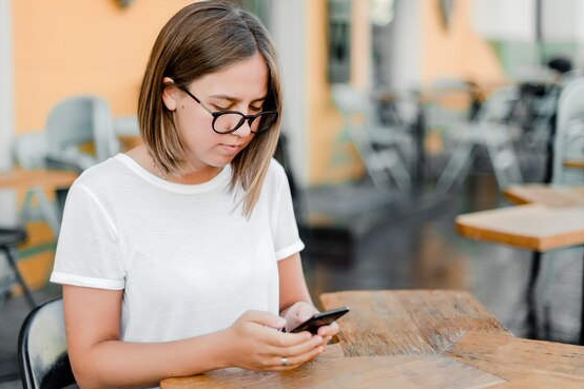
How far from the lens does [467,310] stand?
1673 millimetres

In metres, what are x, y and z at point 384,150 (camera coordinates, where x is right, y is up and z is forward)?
(0.97, 0.47, 8.86)

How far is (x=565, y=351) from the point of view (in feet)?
4.50

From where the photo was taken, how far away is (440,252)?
5.80 metres

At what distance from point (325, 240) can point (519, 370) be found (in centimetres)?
447

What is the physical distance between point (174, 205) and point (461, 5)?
12.4m

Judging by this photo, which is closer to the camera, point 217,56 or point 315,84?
point 217,56

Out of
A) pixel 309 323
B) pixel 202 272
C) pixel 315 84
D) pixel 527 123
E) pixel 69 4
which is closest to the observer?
pixel 309 323

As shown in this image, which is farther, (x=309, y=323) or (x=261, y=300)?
(x=261, y=300)

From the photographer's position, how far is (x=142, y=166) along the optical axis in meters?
1.50

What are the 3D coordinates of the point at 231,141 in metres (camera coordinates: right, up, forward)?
(-0.11, 0.09, 1.46)

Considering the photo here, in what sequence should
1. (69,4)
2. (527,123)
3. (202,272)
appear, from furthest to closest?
1. (527,123)
2. (69,4)
3. (202,272)

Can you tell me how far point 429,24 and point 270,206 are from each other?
33.9 ft

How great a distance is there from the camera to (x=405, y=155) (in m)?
9.62

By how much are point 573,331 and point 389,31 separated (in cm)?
719

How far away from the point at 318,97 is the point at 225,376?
6.94m

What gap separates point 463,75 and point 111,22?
9.09 meters

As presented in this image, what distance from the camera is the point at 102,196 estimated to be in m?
1.42

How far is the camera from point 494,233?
2.45 metres

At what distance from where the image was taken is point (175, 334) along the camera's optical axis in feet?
4.88

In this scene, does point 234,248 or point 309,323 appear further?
point 234,248

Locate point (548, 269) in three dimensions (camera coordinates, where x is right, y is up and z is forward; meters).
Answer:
(1.29, -0.38, 4.25)

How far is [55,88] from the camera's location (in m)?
4.72
